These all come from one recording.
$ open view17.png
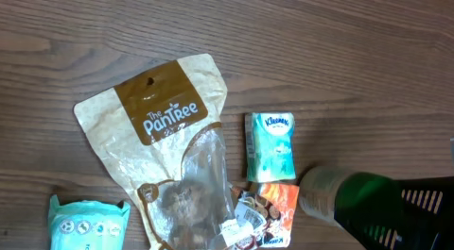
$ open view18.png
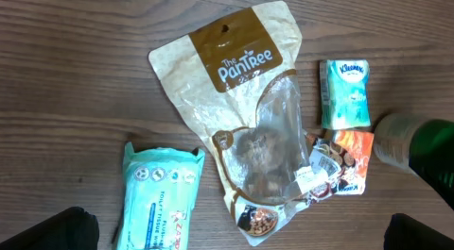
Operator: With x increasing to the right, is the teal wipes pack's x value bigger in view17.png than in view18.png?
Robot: no
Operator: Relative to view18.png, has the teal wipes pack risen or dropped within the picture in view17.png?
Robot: dropped
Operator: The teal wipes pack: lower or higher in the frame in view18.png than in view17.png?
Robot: higher
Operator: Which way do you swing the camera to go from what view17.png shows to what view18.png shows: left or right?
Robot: left
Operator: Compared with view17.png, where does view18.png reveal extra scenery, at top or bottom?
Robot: bottom
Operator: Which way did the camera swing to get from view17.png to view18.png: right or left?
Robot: left
